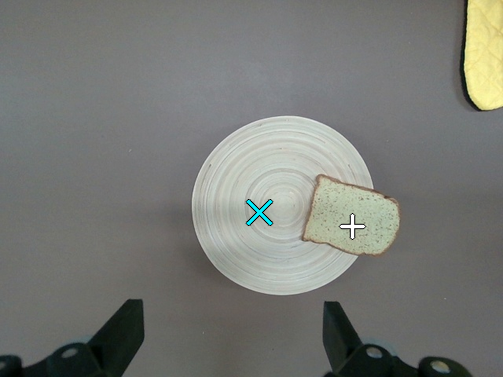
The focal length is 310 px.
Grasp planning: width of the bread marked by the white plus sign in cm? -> Approx. 14.0 centimeters
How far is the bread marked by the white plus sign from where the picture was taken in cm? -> Approx. 49.3 centimeters
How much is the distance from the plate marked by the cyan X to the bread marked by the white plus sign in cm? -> Approx. 15.5 centimeters
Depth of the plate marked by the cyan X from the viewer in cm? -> Approx. 52.6 centimeters
